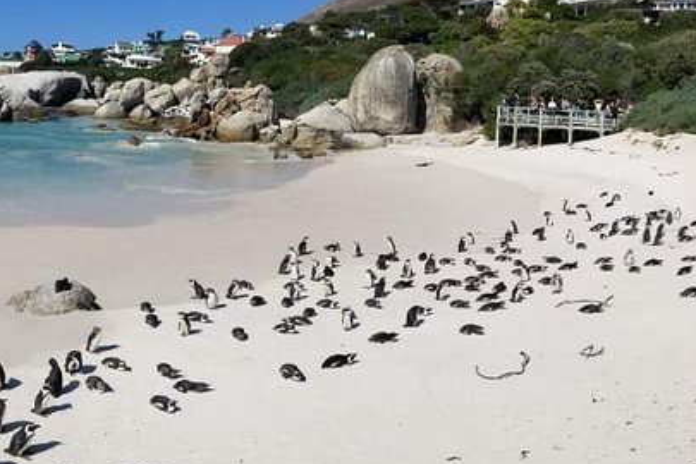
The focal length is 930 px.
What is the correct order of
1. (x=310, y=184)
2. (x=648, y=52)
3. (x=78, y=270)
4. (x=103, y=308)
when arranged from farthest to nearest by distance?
(x=648, y=52) → (x=310, y=184) → (x=78, y=270) → (x=103, y=308)

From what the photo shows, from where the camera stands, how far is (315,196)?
92.1 feet

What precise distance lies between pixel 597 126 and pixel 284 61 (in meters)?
43.7

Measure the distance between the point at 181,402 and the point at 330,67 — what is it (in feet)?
198

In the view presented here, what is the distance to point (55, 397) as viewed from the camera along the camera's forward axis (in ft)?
35.0

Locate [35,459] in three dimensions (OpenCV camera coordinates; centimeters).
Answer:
(-294, 215, 907)

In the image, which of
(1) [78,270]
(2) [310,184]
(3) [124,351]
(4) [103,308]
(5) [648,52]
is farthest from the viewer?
(5) [648,52]

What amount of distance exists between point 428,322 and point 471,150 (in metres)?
27.4

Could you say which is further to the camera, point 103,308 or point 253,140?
point 253,140

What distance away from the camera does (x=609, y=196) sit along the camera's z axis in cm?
2501

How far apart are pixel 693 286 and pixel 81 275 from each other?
416 inches

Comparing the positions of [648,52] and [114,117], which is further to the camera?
[114,117]

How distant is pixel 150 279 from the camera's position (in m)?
16.8

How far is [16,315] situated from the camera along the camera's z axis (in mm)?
14283

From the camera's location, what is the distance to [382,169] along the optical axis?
114 feet

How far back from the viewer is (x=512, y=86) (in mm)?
44211

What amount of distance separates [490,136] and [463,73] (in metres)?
7.63

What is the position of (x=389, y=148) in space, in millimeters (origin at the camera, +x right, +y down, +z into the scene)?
(1925, -3858, 42935)

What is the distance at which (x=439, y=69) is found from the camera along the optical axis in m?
50.0

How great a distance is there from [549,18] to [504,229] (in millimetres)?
57970

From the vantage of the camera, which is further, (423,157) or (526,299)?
(423,157)

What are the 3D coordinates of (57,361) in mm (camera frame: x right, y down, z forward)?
(-3632, 1633, 12052)

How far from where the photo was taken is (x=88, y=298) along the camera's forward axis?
1464 cm
